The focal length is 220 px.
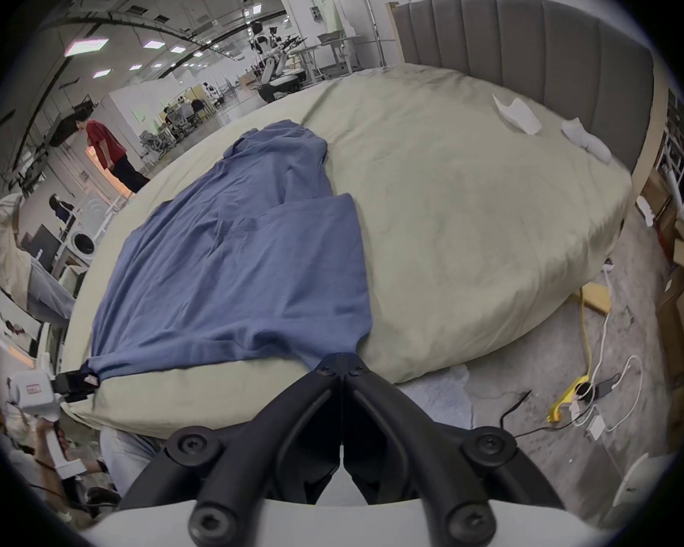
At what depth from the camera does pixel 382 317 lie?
160 millimetres

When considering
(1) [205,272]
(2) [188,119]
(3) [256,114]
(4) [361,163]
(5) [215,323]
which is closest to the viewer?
(5) [215,323]

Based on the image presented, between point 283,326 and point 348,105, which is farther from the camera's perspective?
point 348,105

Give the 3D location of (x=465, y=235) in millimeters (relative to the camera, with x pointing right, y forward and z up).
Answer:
(115, 178, 34)

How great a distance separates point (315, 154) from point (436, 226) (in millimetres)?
217

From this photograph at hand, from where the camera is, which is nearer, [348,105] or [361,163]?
[361,163]

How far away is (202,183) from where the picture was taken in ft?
1.280

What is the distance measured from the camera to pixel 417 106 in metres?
0.354

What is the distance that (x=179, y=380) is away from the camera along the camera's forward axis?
0.555 feet

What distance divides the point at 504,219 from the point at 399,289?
0.137 metres

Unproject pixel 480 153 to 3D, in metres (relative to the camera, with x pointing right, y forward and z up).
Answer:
(0.197, 0.234, 0.168)

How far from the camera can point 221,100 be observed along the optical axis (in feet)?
15.321

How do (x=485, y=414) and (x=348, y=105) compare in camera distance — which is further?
(x=348, y=105)

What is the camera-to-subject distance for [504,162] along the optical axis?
0.215 meters

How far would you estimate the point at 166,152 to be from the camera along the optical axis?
406.9 centimetres

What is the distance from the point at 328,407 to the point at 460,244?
16.9cm

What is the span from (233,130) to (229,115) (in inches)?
185.91

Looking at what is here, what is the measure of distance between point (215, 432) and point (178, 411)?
7.12 inches

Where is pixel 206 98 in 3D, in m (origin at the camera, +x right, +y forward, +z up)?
(-4.116, 4.196, 5.251)

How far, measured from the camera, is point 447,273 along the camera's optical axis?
16.4 cm

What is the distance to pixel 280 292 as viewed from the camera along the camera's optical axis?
0.184 m

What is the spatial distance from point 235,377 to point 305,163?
0.959 ft

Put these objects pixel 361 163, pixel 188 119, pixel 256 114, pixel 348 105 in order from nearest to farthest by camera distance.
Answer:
pixel 361 163, pixel 348 105, pixel 256 114, pixel 188 119
